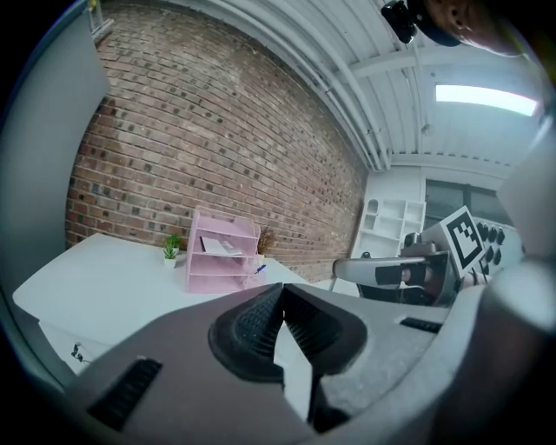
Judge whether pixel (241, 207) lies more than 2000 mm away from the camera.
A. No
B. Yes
A
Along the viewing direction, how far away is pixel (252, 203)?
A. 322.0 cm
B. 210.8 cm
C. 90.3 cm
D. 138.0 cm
C
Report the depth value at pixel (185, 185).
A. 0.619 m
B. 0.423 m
A
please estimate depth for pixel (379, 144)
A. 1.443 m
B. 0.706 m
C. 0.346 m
A
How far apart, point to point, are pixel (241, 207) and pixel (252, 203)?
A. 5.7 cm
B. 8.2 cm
B
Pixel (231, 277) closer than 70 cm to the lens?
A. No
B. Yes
B
